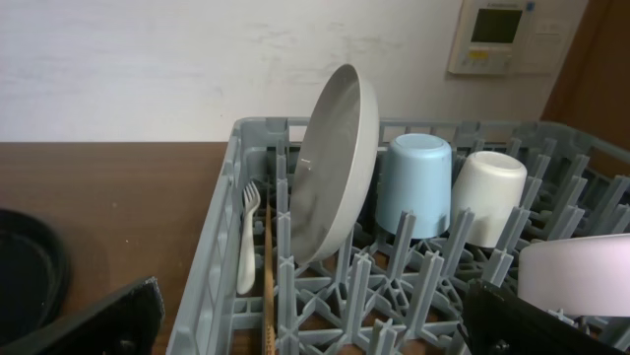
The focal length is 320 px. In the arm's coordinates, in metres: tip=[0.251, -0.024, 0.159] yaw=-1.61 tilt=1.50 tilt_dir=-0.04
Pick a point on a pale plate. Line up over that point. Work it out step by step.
Pale plate: pixel (340, 144)
Where the gripper would land: below the image
Gap right in the image ≈ 0.028 m
Gap up in the image ≈ 0.225 m
Image right, in the arm's axes = (cos(yaw), sin(yaw)) = (cos(-1.61), sin(-1.61)) = (-0.039, -0.999)
Image up, in the arm's axes = (-sin(yaw), cos(yaw)) = (0.999, -0.039)
Move = gap right × image right + gap up × image up = 0.028 × (-0.039, -0.999) + 0.225 × (0.999, -0.039) = (0.224, -0.037) m
Goal = tip + move = (0.251, -0.024) + (0.224, -0.037) = (0.475, -0.061) m
Length of the move = √(0.224² + (-0.037)²) = 0.227 m
Lined up before the move (within 0.02 m)? 0.227 ≥ 0.02, so no
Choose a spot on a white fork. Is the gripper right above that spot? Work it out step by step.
White fork: pixel (250, 191)
Where the gripper would land: below the image
Gap right in the image ≈ -0.075 m
Gap up in the image ≈ 0.280 m
Image right, in the arm's axes = (cos(yaw), sin(yaw)) = (cos(-1.61), sin(-1.61)) = (-0.039, -0.999)
Image up, in the arm's axes = (-sin(yaw), cos(yaw)) = (0.999, -0.039)
Move = gap right × image right + gap up × image up = -0.075 × (-0.039, -0.999) + 0.280 × (0.999, -0.039) = (0.283, 0.064) m
Goal = tip + move = (0.251, -0.024) + (0.283, 0.064) = (0.534, 0.040) m
Length of the move = √(0.283² + 0.064²) = 0.290 m
Lined up (within 0.02 m)? 0.290 ≥ 0.02, so no
